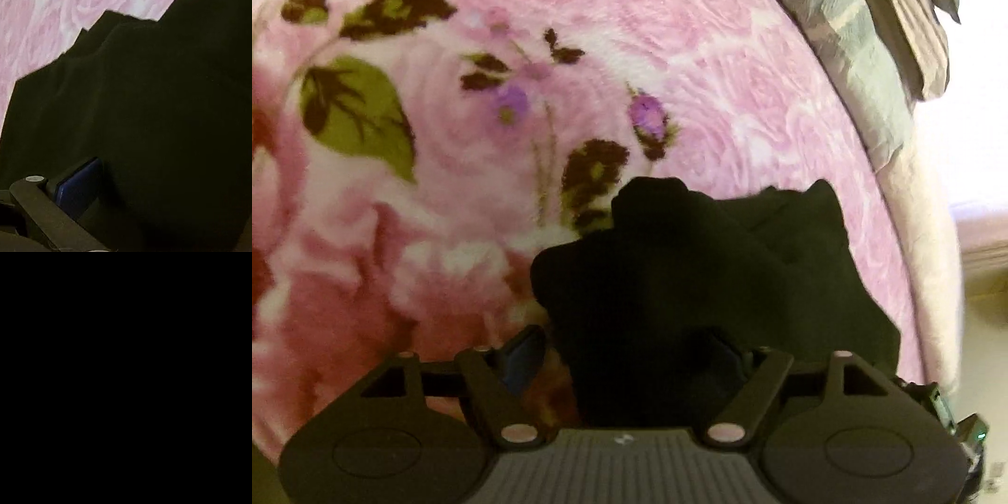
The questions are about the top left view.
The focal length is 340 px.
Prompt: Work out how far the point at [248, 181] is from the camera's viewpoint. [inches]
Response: 5.3 inches.

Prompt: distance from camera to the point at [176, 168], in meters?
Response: 0.150 meters.

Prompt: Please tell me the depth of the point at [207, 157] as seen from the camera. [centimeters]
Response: 13.6 centimeters.

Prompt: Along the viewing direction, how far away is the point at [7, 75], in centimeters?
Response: 52.0 centimeters.

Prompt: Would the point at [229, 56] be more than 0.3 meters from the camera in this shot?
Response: No.

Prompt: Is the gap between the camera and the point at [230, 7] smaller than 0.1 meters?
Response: No.

